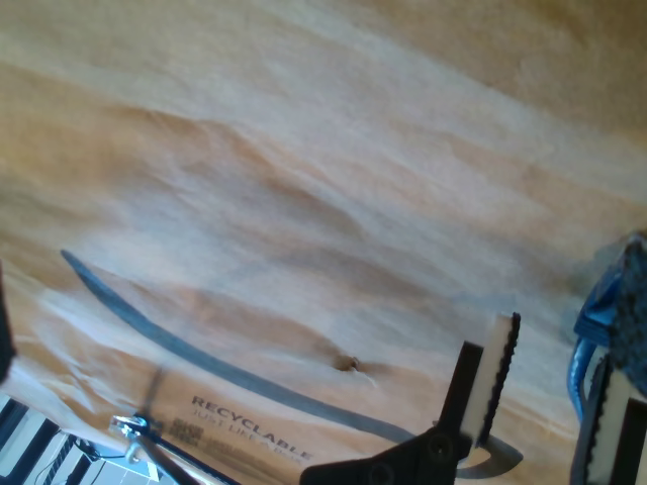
depth of the spot at <595, 173> = 17 centimetres.
camera depth of the spot at <200, 372> = 38 centimetres.
3D dist the spot at <416, 333> to the spot at <511, 34> = 15 centimetres.
estimated depth of the spot at <511, 34> = 14 centimetres.
range to the spot at <198, 374> = 38 centimetres.
